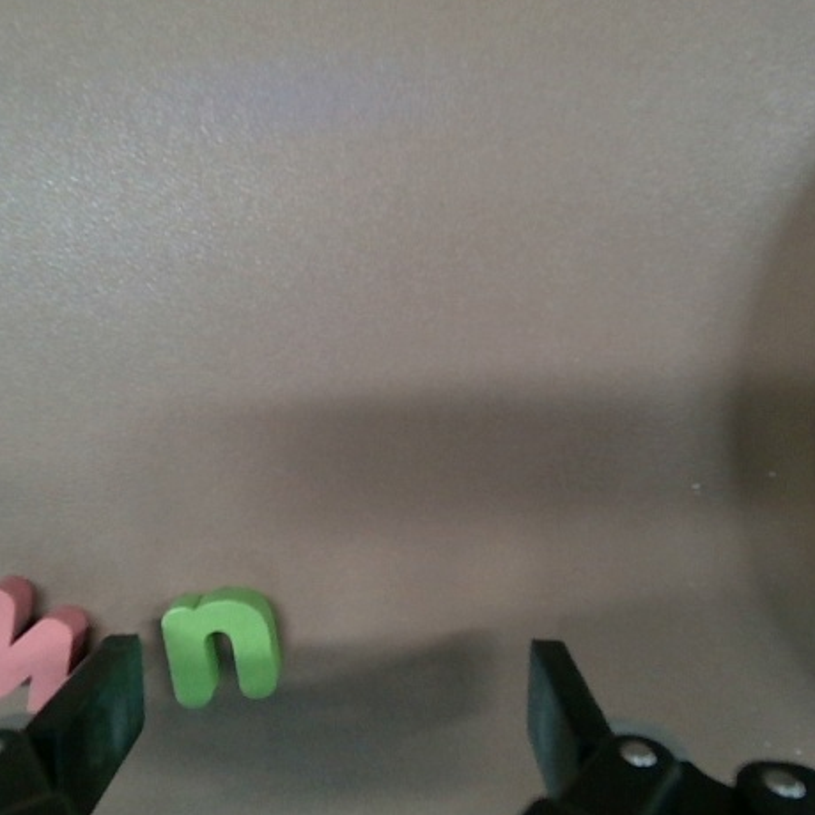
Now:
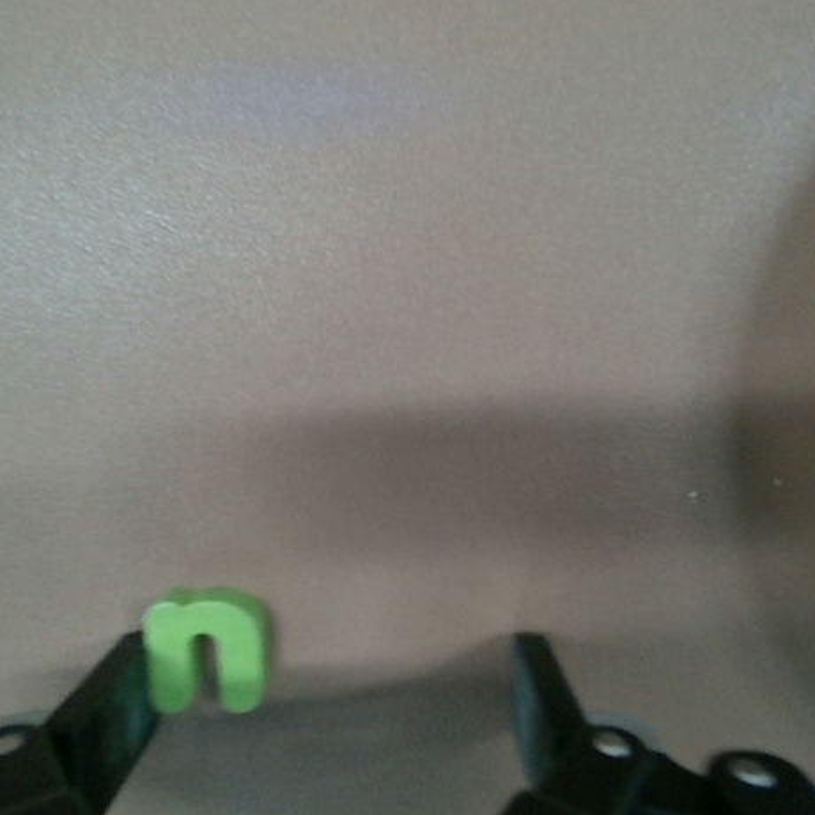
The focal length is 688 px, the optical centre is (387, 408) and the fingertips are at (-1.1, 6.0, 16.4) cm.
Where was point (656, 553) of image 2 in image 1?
[660, 539]
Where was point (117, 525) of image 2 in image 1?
[128, 520]
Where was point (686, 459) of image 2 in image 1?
[690, 453]
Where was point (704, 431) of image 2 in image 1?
[706, 428]
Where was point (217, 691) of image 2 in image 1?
[234, 683]
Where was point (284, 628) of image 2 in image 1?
[294, 617]
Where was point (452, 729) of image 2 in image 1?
[457, 704]
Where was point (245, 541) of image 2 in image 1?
[255, 532]
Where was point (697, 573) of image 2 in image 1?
[698, 558]
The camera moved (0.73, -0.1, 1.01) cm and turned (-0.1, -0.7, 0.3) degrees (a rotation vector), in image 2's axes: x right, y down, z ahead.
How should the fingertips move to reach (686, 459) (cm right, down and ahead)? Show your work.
Match in image 1: (690, 453)
Lens distortion: small, but the point shifts too little to triangulate reliably
Depth ≈ 14.5 cm
Right of the camera = (x − centre x) × depth ÷ focal length = (686 − 387) × 14.5 ÷ 688 = 6.3 cm
Down from the camera = (y − centre y) × depth ÷ focal length = (459 − 408) × 14.5 ÷ 688 = 1.1 cm
From the fingertips = (right, down, depth) − fingertips = (6.3, 1.1, 14.5) − (-1.1, 6.0, 16.4) = (7.4, -4.9, -1.9) cm
Between the fingers? no
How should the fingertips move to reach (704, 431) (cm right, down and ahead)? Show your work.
Match in image 1: (706, 428)
Lens distortion: small, but the point shifts too little to triangulate reliably
Depth ≈ 14.4 cm
Right of the camera = (x − centre x) × depth ÷ focal length = (704 − 387) × 14.4 ÷ 688 = 6.6 cm
Down from the camera = (y − centre y) × depth ÷ focal length = (431 − 408) × 14.4 ÷ 688 = 0.5 cm
From the fingertips = (right, down, depth) − fingertips = (6.6, 0.5, 14.4) − (-1.1, 6.0, 16.4) = (7.7, -5.5, -2.0) cm
Between the fingers? no
